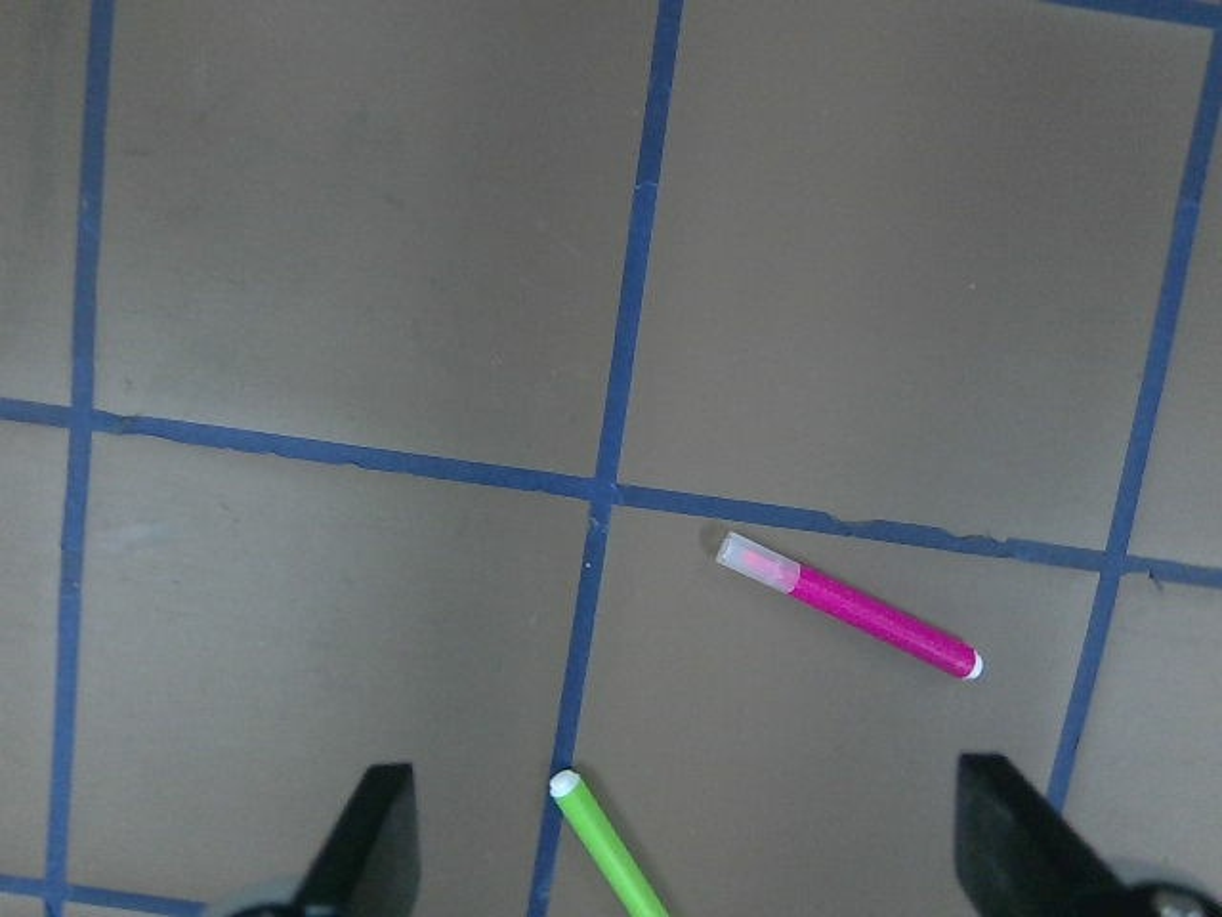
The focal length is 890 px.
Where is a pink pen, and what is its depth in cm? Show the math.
Location: (812, 587)
Endpoints: (721, 544), (981, 669)
Apparent size = √((981 − 721)² + (669 − 544)²) = 288 px
Real size ≈ 13.5 cm
Depth = focal length × real size ÷ apparent size = 890 × 13.5 ÷ 288 = 41.7 cm
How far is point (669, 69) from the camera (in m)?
0.375
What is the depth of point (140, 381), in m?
0.397
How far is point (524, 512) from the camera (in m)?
0.406
